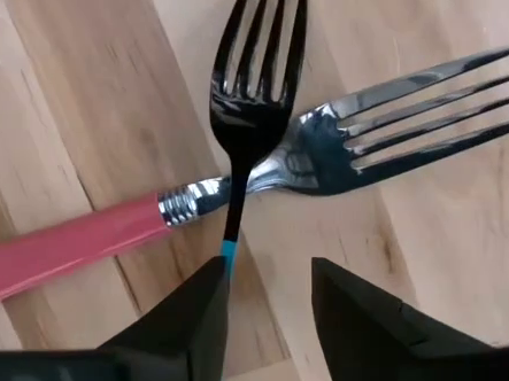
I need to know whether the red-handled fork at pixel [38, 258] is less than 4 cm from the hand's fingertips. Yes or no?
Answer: no
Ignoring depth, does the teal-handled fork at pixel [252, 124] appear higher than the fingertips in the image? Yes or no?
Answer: yes
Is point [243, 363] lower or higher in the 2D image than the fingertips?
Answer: lower
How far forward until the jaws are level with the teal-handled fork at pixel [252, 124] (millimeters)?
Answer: 16 mm
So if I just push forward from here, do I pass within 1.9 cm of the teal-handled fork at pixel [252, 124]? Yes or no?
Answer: no
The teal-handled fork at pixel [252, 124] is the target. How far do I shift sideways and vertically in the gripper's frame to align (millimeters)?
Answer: left by 7 mm, then up by 40 mm
